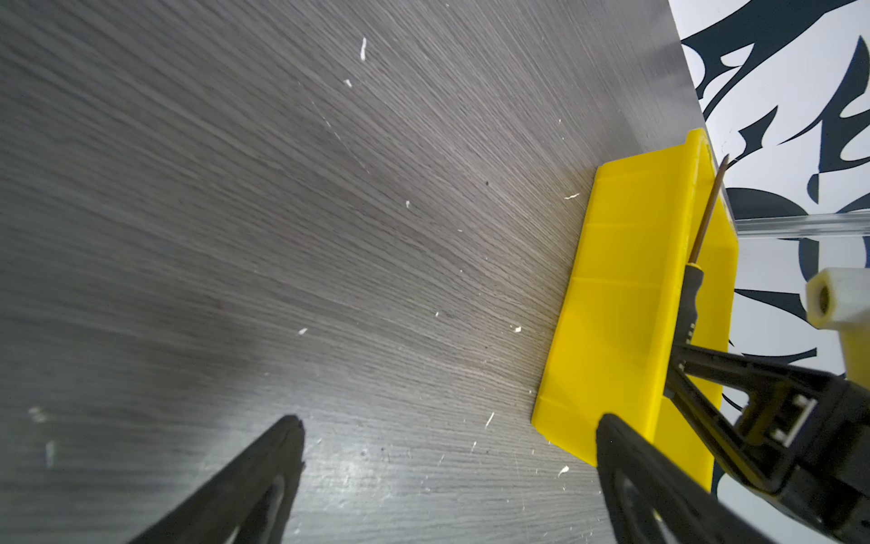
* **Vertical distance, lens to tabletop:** 131mm
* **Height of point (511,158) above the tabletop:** 0mm
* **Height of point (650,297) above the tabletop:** 65mm
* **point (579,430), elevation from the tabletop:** 39mm
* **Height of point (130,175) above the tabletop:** 0mm
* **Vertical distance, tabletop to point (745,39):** 65mm
